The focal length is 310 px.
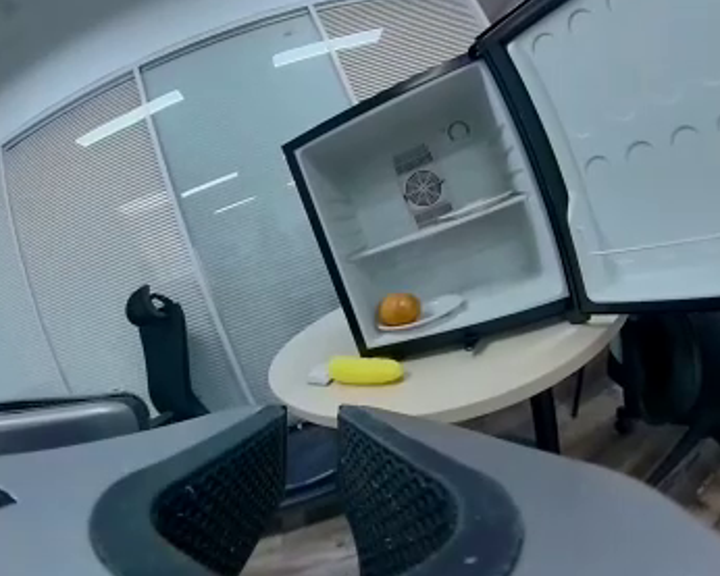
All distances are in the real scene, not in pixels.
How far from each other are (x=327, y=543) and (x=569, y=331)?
3.519 ft

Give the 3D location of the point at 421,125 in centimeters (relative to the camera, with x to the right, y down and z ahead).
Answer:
(14.4, -35.5, 64.5)

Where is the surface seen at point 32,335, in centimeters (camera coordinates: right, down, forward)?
(-188.5, 34.1, 125.6)

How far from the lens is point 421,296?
2.513 ft

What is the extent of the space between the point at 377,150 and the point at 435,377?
50.3 centimetres

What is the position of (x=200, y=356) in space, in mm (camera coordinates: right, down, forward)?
(-799, 366, 1464)

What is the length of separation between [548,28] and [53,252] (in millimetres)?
2186

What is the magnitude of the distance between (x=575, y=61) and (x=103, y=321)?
2.001 meters

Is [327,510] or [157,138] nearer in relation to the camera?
[327,510]

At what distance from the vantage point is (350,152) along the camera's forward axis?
0.664 meters

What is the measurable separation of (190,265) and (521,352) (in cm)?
146.6

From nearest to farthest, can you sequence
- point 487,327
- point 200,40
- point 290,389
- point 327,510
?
point 487,327 < point 290,389 < point 327,510 < point 200,40

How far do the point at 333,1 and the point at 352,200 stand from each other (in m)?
1.684

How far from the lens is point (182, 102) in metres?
1.353

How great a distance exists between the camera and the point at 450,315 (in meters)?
0.592

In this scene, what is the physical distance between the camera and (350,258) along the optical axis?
0.621 meters

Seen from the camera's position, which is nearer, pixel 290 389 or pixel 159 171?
pixel 290 389

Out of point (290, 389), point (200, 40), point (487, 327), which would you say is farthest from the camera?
point (200, 40)

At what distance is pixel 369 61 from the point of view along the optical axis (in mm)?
1553

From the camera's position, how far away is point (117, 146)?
4.249ft

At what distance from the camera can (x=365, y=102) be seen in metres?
0.490

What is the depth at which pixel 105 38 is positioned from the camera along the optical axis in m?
1.190
